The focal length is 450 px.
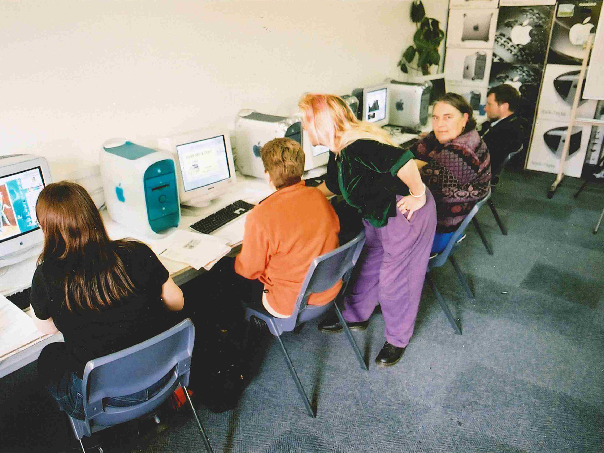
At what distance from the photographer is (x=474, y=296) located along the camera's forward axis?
9.40ft

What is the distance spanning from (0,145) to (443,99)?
2.22 m

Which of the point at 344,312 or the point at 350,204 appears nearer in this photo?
the point at 350,204

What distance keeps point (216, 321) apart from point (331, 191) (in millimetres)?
904

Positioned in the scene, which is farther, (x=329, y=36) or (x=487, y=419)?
(x=329, y=36)

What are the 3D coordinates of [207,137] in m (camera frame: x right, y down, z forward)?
(-0.52, -0.49, 2.43)

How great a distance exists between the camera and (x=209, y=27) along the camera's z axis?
8.87 feet

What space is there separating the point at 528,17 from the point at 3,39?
4626 mm

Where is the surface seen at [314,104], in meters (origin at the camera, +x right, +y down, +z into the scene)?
(0.05, -0.53, 1.93)

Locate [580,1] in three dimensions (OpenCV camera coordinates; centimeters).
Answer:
(259, -209, 417)

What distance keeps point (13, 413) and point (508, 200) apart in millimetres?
4103

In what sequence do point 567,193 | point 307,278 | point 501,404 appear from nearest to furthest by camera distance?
1. point 307,278
2. point 501,404
3. point 567,193

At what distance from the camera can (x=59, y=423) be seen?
207cm

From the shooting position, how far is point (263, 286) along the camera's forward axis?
212cm

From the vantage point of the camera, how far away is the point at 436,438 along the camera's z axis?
1.93 meters

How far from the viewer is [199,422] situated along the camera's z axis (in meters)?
1.73

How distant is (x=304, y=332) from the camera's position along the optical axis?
8.46 feet

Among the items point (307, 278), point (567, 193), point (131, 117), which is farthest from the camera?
point (567, 193)

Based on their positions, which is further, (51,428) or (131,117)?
(131,117)

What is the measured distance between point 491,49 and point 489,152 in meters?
2.13

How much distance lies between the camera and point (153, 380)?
145cm

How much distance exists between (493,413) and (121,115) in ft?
7.82

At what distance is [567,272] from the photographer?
3.08m
